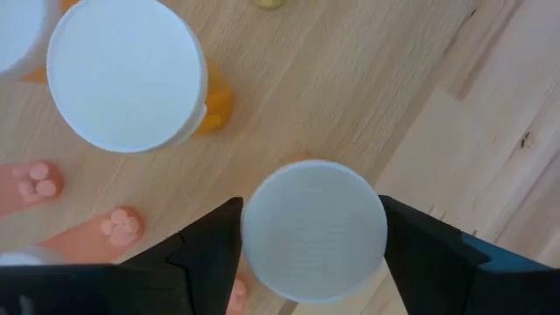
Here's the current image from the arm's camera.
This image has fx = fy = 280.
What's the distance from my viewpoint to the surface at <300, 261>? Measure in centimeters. 8.6 cm
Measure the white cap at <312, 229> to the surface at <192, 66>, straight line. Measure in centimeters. 5.9 cm
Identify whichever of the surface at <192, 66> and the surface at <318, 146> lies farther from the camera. The surface at <318, 146>
